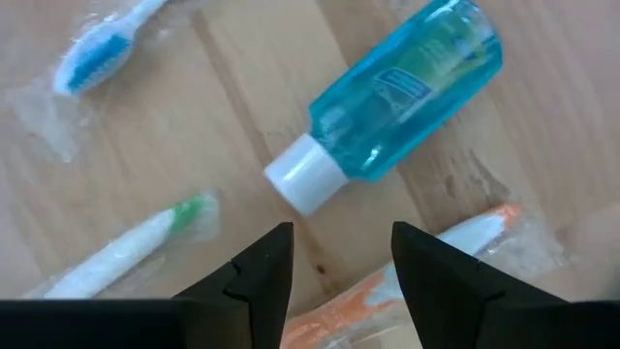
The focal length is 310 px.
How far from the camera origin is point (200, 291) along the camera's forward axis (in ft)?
0.20

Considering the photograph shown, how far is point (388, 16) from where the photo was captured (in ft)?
0.40

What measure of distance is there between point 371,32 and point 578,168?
100 mm

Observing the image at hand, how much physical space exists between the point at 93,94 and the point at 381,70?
10.6 centimetres

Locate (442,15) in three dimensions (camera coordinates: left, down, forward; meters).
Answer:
(-0.043, -0.053, 0.103)

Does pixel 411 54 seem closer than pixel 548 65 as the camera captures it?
Yes

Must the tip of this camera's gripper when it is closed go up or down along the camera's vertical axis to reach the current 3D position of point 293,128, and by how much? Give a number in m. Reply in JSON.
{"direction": "up", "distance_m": 0.038}

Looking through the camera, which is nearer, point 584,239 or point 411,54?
point 411,54

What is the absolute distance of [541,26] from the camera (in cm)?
12.3

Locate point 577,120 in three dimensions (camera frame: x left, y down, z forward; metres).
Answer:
(-0.107, -0.023, 0.125)

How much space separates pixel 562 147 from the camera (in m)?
0.12

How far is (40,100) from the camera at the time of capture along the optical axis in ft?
0.38

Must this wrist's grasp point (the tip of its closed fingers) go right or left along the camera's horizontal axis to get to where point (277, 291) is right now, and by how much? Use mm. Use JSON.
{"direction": "left", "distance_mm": 19}

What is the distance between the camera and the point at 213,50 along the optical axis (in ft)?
0.39

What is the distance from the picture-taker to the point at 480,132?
123 millimetres

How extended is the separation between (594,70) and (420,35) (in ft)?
0.26

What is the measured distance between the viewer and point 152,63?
0.386 ft

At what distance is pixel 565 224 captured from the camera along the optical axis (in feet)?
0.41

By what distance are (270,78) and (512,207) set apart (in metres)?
0.11

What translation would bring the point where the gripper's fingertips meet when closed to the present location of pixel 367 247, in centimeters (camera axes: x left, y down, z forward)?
(-1.1, 0.8, 1.3)

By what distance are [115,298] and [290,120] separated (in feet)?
0.31

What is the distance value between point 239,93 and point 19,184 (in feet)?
0.29

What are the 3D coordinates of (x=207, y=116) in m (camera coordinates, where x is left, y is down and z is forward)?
(0.040, -0.023, 0.119)

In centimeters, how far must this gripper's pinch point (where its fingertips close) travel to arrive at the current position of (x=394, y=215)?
2.6
